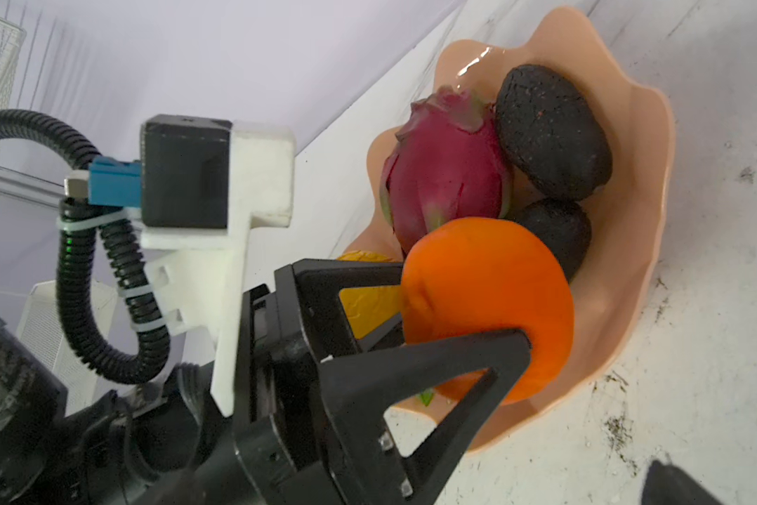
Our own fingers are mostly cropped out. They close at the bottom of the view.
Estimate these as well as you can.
<question>whats the distance gripper tips -> the blackish bumpy oval fruit seen at (552, 138)
Roughly is fine. Reply in plain English.</question>
<answer>Around 20 centimetres to the blackish bumpy oval fruit seen at (552, 138).</answer>
<question>Forward distance along the tool axis, fingertips to the dragon fruit seen at (444, 173)? Roughly is fine. Reply in plain English.</question>
<answer>Approximately 21 centimetres.</answer>
<question>Are the gripper and the dragon fruit seen at (444, 173) aligned to within 1 centimetre? Return a boolean.</question>
<answer>false</answer>
